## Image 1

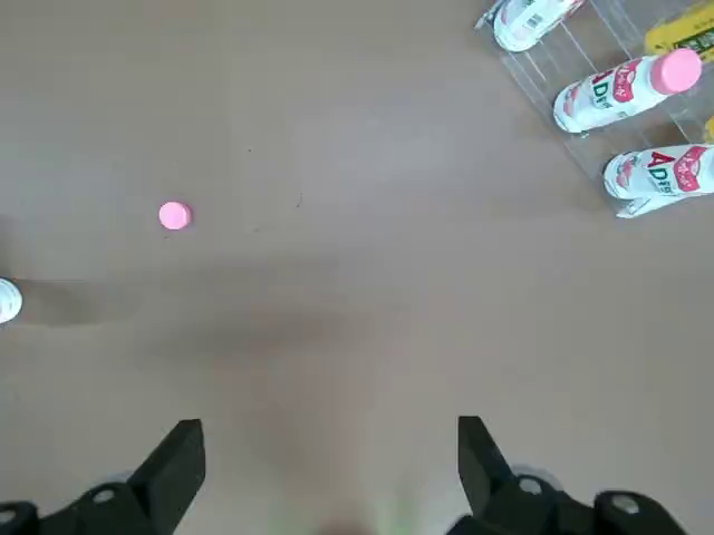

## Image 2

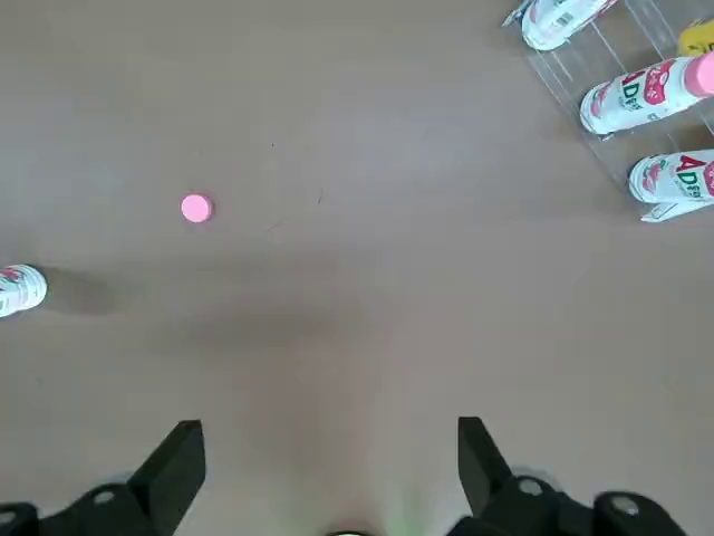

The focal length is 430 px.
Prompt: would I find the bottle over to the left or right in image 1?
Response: Right

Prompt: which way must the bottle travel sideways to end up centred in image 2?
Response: Right

